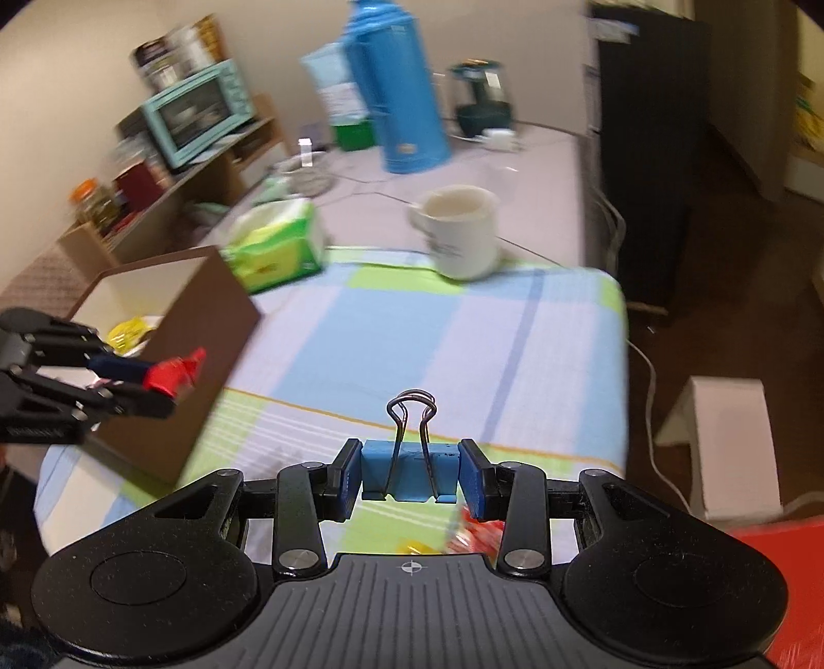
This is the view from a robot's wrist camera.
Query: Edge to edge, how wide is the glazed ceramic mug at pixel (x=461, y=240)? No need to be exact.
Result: 8 cm
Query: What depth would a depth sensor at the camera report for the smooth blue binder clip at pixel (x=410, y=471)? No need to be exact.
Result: 13 cm
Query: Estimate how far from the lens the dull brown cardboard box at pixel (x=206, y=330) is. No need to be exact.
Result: 38 cm
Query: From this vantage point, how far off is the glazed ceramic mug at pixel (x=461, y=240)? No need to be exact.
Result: 37 cm
